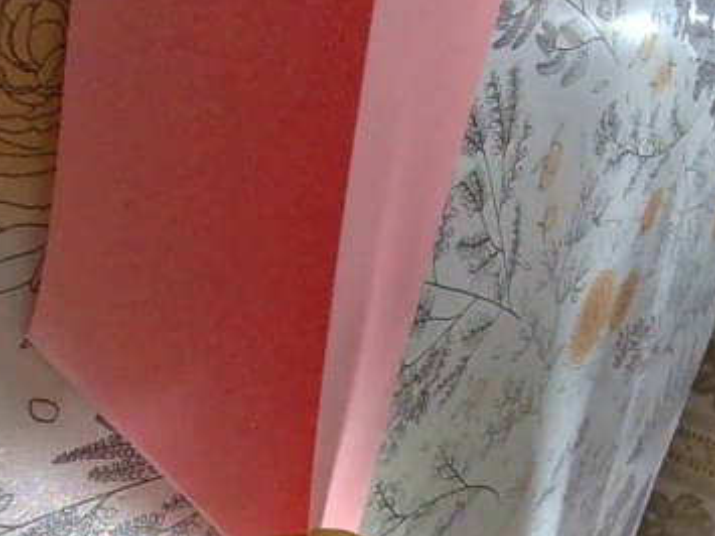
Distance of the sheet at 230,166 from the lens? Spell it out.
eight centimetres
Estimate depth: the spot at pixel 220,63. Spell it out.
eight centimetres
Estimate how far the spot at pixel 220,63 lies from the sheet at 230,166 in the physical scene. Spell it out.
one centimetre
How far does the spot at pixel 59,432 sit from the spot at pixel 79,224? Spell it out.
three centimetres
